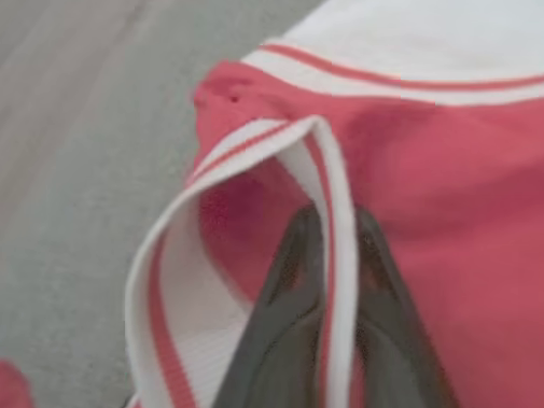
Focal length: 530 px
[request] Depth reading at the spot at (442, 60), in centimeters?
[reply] 13.3
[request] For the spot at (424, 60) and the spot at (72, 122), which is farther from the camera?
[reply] spot at (72, 122)
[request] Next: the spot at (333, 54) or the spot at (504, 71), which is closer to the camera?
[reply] spot at (504, 71)
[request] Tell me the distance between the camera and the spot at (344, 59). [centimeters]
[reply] 14.6
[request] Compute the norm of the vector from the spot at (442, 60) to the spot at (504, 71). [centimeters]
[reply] 1.7
